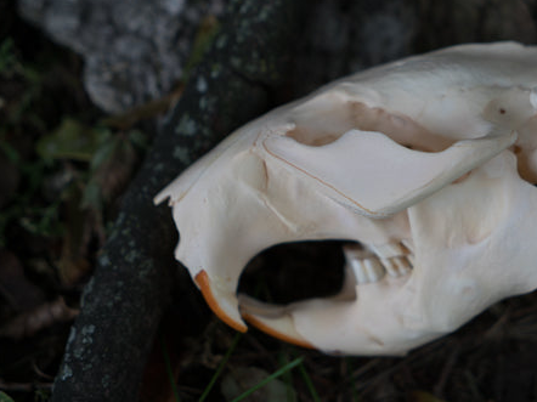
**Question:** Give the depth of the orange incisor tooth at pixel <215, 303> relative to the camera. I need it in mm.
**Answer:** 207 millimeters.

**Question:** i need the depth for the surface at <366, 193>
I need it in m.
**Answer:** 0.185 meters.

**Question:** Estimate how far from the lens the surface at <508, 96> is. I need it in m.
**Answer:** 0.202 meters.

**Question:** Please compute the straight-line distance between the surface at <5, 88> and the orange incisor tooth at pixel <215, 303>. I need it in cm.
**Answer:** 14.4 centimeters.

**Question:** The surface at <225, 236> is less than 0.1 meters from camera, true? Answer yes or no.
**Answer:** No.

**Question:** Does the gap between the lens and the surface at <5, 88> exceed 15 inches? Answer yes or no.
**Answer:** No.

